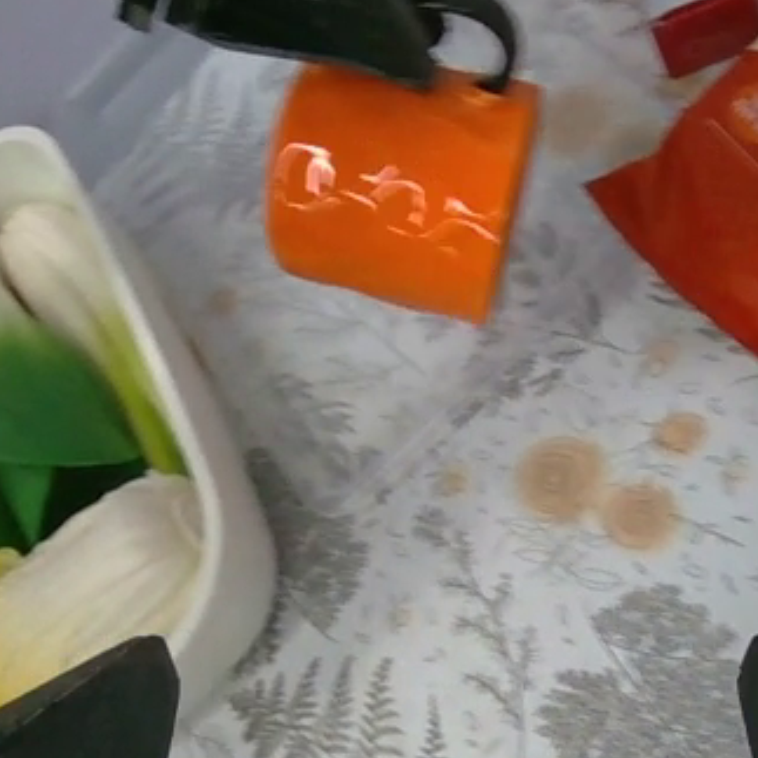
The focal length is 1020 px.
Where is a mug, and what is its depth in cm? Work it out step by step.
Location: (400, 158)
Endpoints: (281, 107), (527, 169)
Size in pixels = √((527 - 281)² + (169 - 107)²) = 254 px
Actual size ≈ 8.7 cm
Depth = focal length · actual size / size in pixels = 1020 · 8.7 / 254 = 34.9 cm
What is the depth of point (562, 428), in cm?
44.9
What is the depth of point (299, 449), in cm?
50.8
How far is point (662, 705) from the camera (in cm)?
39.8
